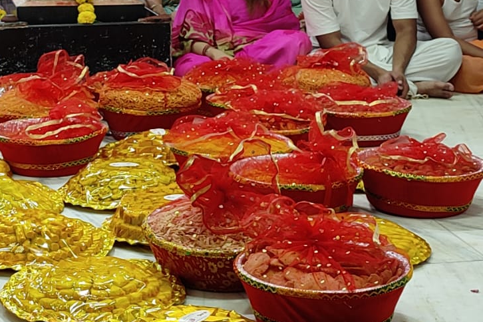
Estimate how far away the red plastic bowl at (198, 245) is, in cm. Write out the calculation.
Opposite edges: (149, 214), (242, 290)
True size ≈ 28.2 cm
Size in the image = √((242 - 149)² + (290 - 214)²) = 120 px
Focal length ≈ 1010 px
Depth = focal length · true size / size in the image = 1010 · 28.2 / 120 = 237.3 cm
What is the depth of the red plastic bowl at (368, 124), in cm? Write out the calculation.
Opposite edges: (324, 117), (410, 110)
True size ≈ 29.6 cm
Size in the image = √((410 - 324)² + (117 - 110)²) = 86 px
Depth = focal length · true size / size in the image = 1010 · 29.6 / 86 = 347.6 cm
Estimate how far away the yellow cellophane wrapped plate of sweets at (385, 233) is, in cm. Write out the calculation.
Opposite edges: (354, 212), (426, 262)
True size ≈ 22.8 cm
Size in the image = √((426 - 354)² + (262 - 212)²) = 88 px
Depth = focal length · true size / size in the image = 1010 · 22.8 / 88 = 261.7 cm
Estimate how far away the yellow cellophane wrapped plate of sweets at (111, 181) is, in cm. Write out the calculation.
Opposite edges: (59, 190), (175, 183)
True size ≈ 36.0 cm
Size in the image = √((175 - 59)² + (190 - 183)²) = 116 px
Depth = focal length · true size / size in the image = 1010 · 36.0 / 116 = 313.4 cm
